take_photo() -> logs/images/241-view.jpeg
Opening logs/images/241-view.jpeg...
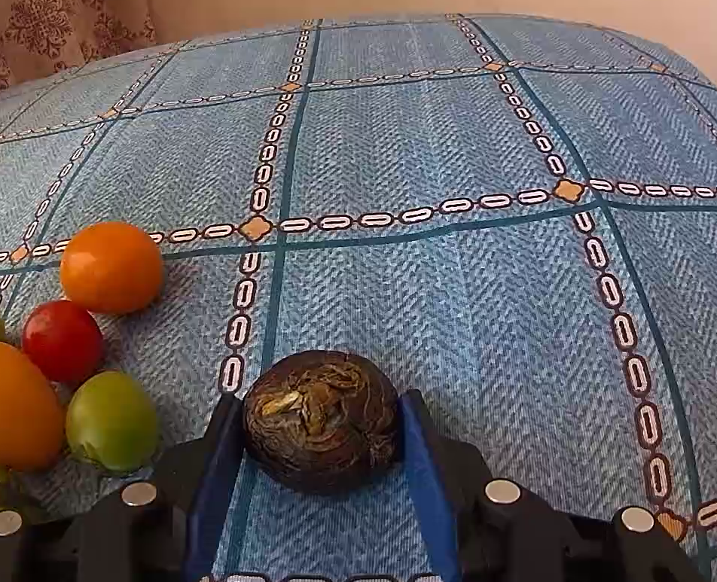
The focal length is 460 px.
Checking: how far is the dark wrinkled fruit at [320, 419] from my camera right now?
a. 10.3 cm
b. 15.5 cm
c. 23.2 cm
a
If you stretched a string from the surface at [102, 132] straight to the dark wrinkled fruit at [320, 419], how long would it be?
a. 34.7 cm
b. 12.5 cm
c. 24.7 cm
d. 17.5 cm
c
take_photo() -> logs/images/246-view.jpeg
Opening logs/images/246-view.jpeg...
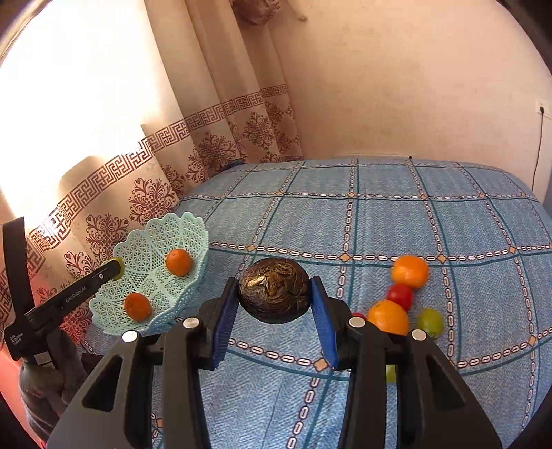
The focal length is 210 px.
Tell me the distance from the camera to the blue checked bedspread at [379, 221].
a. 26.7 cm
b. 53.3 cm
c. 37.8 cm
a
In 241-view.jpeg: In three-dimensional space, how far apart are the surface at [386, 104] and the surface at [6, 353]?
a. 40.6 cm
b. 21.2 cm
b
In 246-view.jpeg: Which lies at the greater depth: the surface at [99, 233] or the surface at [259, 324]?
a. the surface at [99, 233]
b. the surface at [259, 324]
a
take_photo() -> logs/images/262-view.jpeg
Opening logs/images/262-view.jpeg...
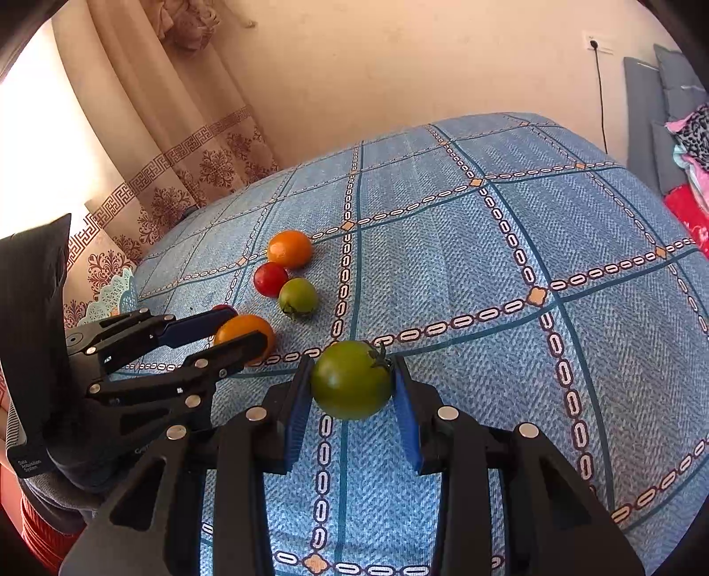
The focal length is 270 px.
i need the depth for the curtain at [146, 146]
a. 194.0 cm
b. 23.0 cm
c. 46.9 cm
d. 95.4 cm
c
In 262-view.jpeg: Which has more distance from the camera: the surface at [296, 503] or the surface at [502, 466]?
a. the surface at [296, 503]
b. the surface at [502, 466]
a
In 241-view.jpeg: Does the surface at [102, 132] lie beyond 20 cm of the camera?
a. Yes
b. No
a
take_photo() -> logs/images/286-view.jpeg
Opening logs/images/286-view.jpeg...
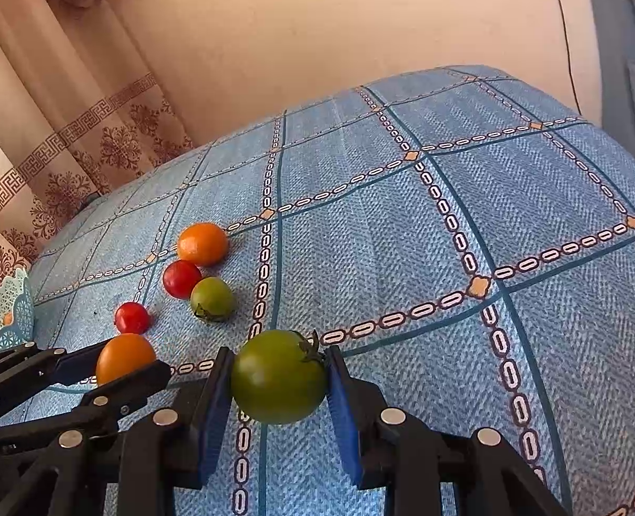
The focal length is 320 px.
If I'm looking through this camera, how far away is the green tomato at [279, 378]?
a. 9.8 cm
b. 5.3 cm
a
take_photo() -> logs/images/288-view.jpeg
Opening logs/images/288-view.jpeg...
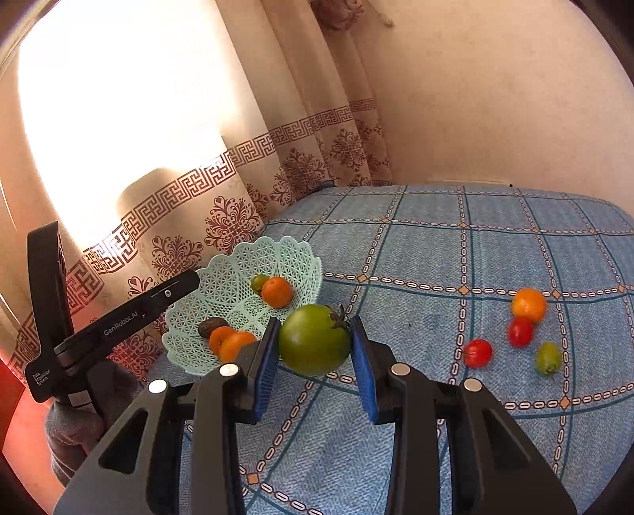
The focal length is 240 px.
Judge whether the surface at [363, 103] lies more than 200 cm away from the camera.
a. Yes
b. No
b
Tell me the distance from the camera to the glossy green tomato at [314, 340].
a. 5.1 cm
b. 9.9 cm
b
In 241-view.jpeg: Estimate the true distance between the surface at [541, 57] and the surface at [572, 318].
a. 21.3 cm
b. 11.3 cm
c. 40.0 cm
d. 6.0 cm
a
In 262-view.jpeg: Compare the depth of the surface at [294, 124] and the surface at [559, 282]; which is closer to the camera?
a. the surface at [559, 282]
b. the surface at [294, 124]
a
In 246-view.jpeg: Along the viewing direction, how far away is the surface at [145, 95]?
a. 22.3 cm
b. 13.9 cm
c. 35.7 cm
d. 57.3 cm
c
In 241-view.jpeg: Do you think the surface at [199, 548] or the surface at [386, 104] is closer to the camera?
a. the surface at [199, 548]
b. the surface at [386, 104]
a
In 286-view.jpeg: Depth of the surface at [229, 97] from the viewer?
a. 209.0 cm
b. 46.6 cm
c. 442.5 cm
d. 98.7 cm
d
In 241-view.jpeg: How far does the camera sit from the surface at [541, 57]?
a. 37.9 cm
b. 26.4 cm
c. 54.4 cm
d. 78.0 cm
b
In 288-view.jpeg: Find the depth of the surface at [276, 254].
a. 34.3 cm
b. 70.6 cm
a
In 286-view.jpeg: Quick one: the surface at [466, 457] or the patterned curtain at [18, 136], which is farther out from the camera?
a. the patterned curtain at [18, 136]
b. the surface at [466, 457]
a
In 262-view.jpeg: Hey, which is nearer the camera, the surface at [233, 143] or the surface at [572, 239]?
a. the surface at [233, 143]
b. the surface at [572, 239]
b
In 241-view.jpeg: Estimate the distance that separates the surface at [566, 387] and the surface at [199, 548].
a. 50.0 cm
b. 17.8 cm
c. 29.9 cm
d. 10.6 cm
d
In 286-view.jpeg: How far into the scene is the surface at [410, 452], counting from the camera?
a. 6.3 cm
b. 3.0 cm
a
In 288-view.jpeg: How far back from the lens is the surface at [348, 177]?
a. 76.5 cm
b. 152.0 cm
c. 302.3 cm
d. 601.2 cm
a
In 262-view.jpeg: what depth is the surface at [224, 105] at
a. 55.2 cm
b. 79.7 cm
b
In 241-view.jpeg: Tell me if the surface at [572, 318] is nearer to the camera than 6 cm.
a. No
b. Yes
a
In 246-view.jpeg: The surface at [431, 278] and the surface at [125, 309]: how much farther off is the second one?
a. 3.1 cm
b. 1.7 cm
a
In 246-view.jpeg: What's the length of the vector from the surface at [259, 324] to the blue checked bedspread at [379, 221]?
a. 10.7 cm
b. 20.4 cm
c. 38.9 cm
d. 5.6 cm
b
